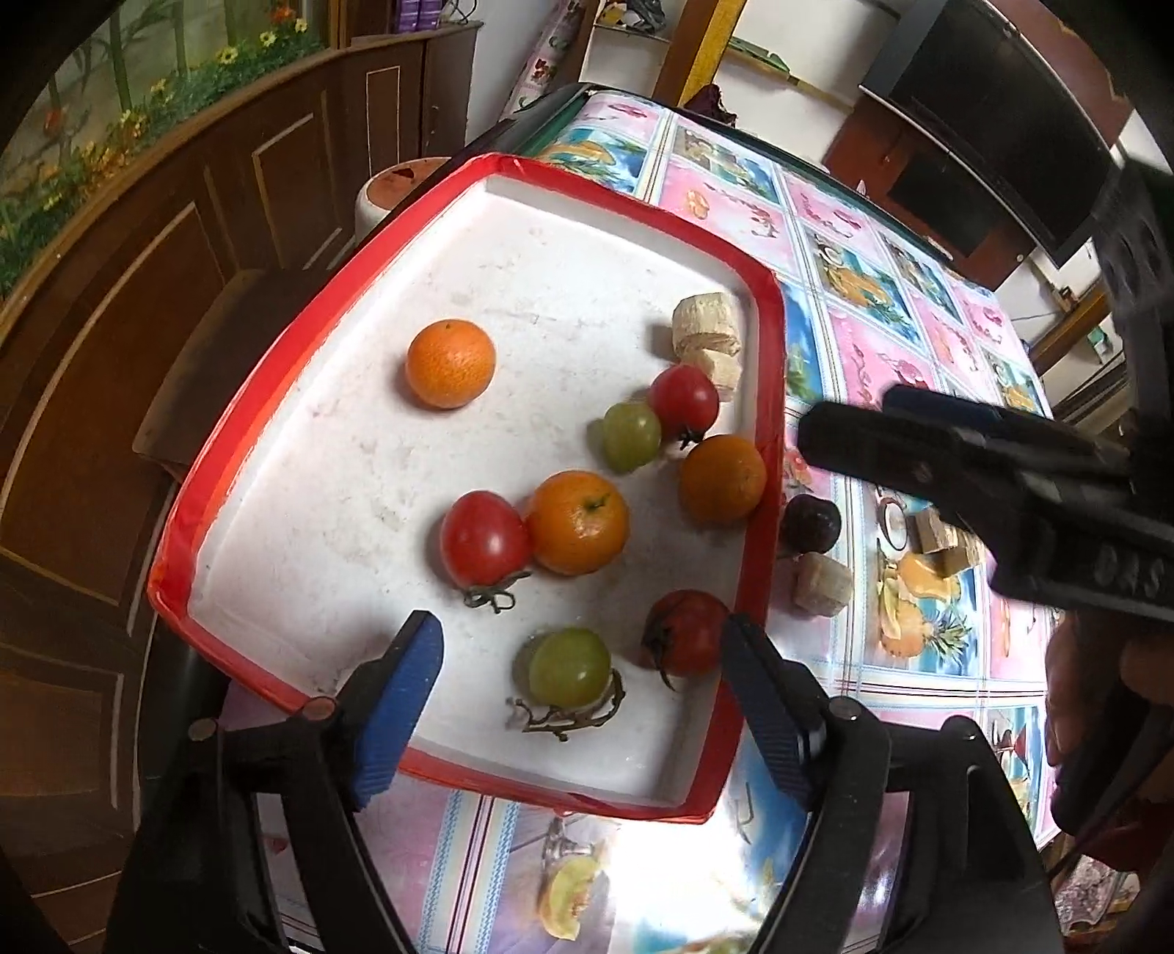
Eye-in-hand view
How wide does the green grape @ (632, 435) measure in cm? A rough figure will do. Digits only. 2
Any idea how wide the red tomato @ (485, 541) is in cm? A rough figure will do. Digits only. 3
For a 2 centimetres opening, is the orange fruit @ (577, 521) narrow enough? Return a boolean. False
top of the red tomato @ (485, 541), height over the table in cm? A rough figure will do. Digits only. 3
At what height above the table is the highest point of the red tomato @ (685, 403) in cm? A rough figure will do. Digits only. 3
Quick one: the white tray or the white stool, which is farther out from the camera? white stool
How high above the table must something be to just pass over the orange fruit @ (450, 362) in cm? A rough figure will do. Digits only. 4
